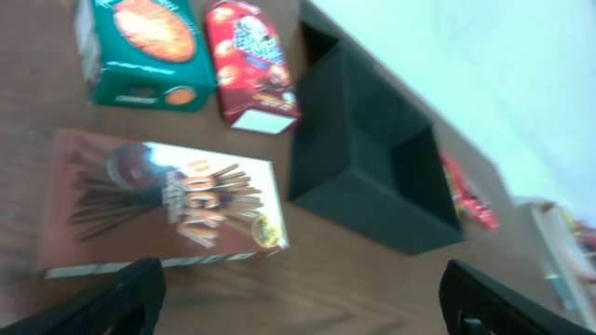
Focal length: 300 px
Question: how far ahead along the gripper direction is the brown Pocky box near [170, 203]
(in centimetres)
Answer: Something like 9.1 centimetres.

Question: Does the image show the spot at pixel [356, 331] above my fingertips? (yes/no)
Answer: No.

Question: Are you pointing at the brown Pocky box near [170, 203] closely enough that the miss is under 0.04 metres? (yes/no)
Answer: No

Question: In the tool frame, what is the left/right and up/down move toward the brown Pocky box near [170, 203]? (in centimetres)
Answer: Move 8.1 centimetres left and 3.2 centimetres down.

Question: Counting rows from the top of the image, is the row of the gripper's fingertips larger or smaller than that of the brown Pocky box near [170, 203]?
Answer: The row number is larger for the gripper's fingertips.

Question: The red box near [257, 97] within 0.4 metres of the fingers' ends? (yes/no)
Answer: Yes

